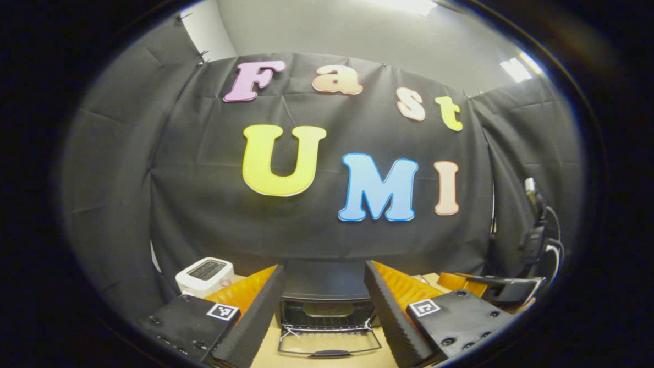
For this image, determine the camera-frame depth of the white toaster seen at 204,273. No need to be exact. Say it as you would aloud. Fifteen inches.
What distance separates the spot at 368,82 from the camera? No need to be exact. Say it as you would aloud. Thirty-two inches.
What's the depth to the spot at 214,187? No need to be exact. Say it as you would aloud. Twenty-five inches.
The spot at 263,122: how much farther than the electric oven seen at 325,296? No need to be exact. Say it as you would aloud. Fifteen inches.
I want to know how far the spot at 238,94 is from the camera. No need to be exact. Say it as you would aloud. Twenty-nine inches.
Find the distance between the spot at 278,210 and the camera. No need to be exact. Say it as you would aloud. Twenty-six inches.
